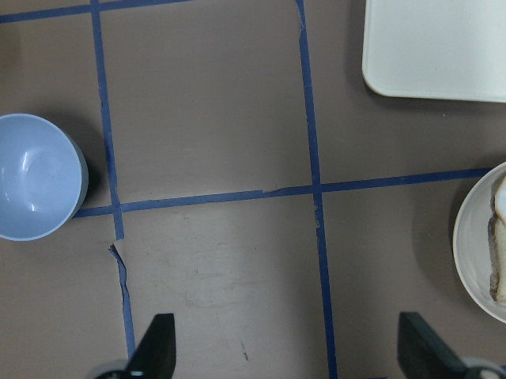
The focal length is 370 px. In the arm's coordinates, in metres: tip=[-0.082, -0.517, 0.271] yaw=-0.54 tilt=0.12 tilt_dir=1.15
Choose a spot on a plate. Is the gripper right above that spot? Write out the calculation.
Plate: pixel (471, 250)
Spot straight below the gripper: (271, 241)
Offset right in the image ≈ 0.232 m
Offset up in the image ≈ -0.015 m
Image right, in the arm's axes = (cos(yaw), sin(yaw)) = (cos(-0.54), sin(-0.54)) = (0.858, -0.514)
Image up, in the arm's axes = (-sin(yaw), cos(yaw)) = (0.514, 0.858)
Move = offset right × image right + offset up × image up = 0.232 × (0.858, -0.514) + (-0.015) × (0.514, 0.858) = (0.191, -0.132) m
Goal = tip + move = (-0.082, -0.517) + (0.191, -0.132) = (0.109, -0.649) m
Length of the move = √(0.191² + (-0.132)²) = 0.232 m
Lined up (within 0.02 m)? 0.232 ≥ 0.02, so no
